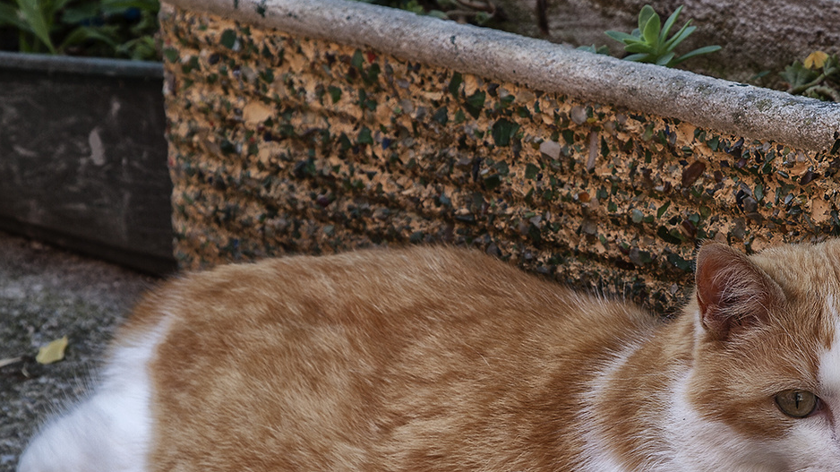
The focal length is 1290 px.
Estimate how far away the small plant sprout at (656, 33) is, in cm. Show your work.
Endpoints: (579, 48), (705, 54)
Physical span ≈ 26.1 cm
Span in the image = √((705 - 579)² + (54 - 48)²) = 126 px
Depth = focal length × physical span / span in the image = 1290 × 26.1 / 126 = 267.2 cm
